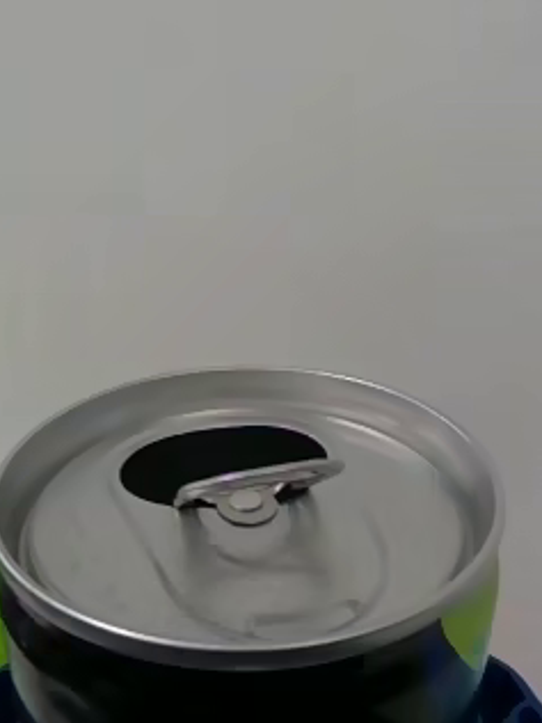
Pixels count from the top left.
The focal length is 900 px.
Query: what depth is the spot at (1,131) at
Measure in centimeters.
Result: About 48.2 cm.
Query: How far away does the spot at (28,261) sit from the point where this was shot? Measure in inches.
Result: Around 19.5 in.
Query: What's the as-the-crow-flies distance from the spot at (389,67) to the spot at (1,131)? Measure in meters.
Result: 0.222 m
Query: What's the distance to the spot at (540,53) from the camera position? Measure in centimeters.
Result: Estimated at 35.4 cm.
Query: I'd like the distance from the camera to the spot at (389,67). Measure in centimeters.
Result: It's about 37.6 cm away.
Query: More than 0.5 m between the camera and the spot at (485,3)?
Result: No
